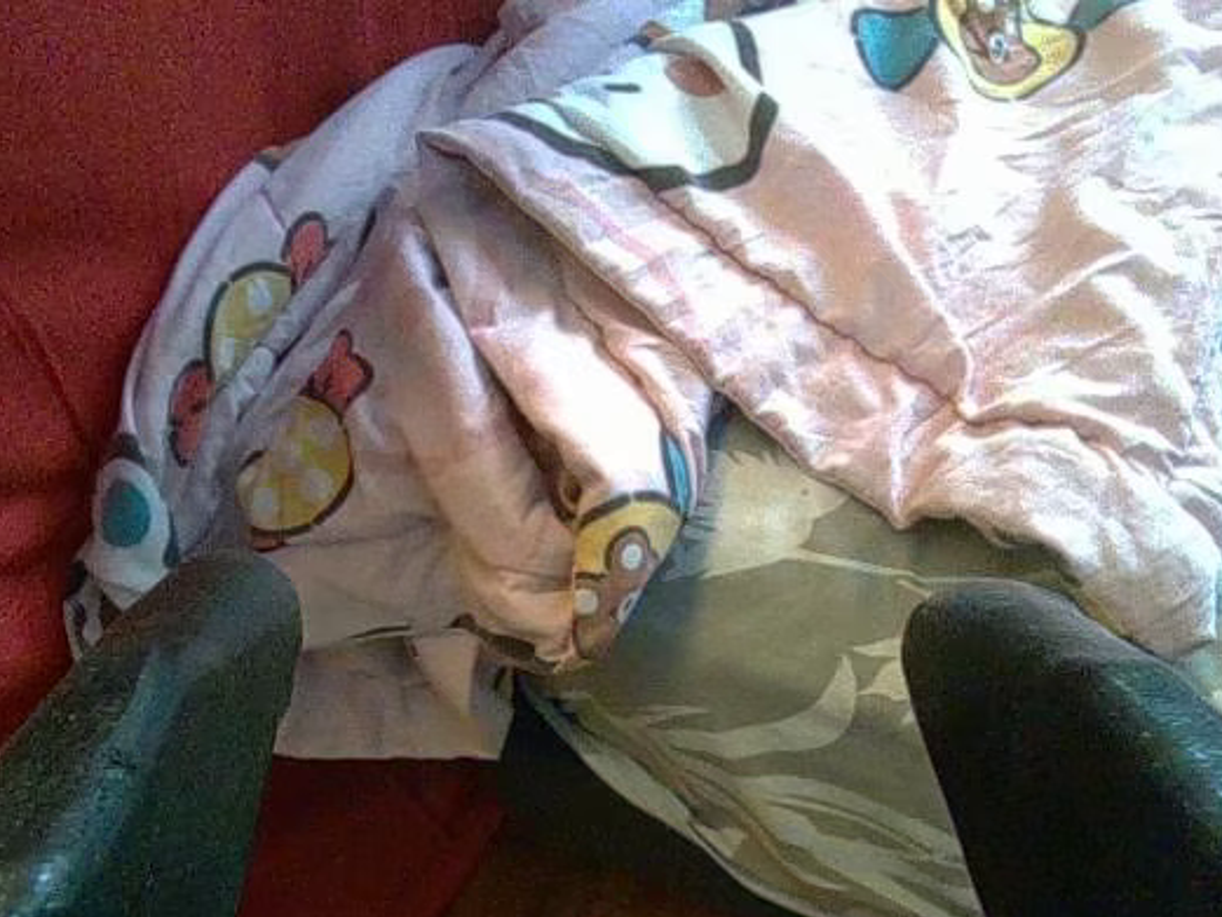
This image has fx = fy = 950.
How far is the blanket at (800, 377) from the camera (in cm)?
35.4
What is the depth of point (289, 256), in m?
0.416
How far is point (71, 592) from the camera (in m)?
0.405
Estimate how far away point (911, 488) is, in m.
0.338
